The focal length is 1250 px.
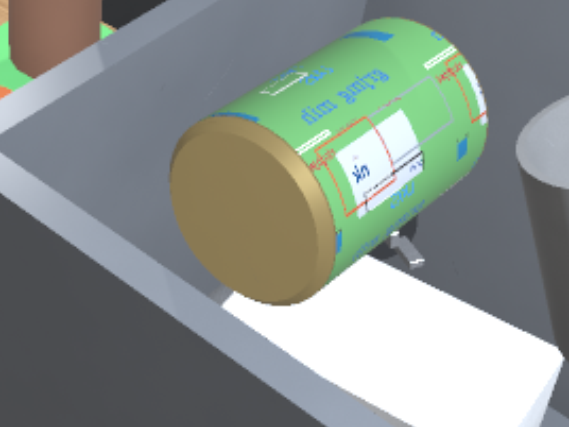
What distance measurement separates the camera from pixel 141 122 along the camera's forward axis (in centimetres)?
47.8

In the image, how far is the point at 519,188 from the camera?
58.7 centimetres

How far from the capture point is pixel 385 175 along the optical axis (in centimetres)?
44.4

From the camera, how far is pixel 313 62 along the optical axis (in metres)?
0.468

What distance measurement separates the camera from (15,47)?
28.27 inches
